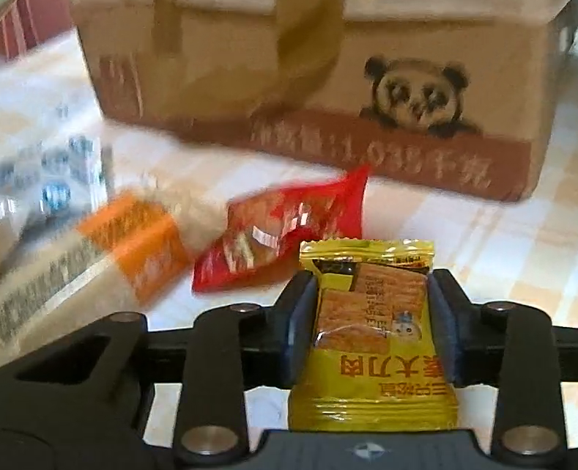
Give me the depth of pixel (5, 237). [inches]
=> 9.2 inches
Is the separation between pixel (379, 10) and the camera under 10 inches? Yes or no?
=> yes
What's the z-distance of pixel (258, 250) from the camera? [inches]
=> 8.9 inches
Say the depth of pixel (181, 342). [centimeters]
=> 9.4 centimeters
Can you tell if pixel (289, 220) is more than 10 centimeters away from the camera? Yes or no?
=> yes
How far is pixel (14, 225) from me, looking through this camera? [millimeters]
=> 237 millimeters
